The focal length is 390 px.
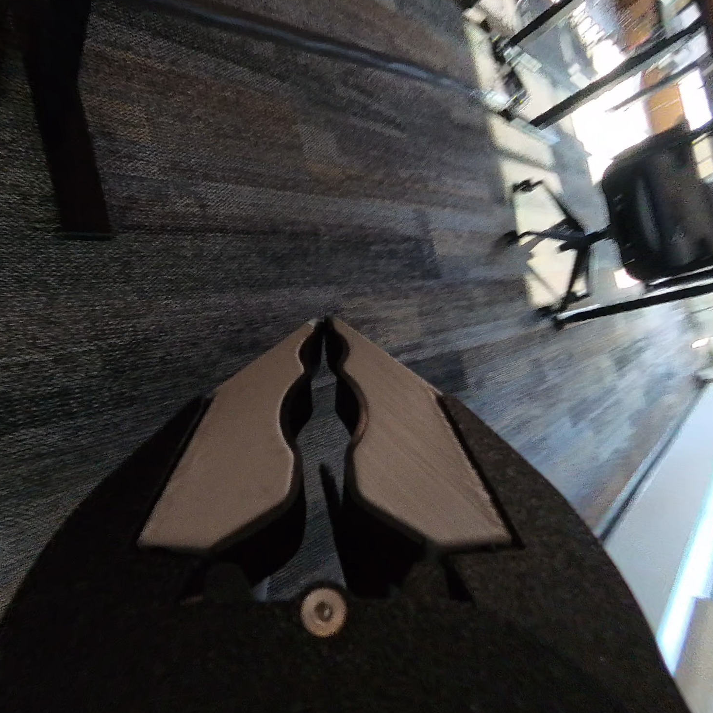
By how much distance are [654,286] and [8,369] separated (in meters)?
2.106

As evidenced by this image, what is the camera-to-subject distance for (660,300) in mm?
1875

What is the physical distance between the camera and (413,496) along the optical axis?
0.072 m

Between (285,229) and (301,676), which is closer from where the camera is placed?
(301,676)

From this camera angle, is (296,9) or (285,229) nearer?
(285,229)

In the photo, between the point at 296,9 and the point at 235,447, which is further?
the point at 296,9

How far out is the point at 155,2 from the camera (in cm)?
81.6

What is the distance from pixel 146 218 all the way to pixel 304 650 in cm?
85.6

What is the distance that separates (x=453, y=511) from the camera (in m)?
0.070

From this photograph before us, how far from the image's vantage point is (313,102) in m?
1.098

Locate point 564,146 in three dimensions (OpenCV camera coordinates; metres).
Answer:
(1.246, -1.280, 2.524)

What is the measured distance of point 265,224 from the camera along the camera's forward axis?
92.3 centimetres

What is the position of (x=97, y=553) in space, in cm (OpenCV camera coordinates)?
(-4.2, 3.1, 5.8)

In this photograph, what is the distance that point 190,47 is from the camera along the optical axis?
2.816 feet

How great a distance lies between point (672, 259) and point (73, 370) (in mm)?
1921

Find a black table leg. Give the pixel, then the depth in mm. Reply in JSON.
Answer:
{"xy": [68, 98], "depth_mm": 642}

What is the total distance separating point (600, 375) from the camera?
2293 mm

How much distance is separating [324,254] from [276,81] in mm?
464
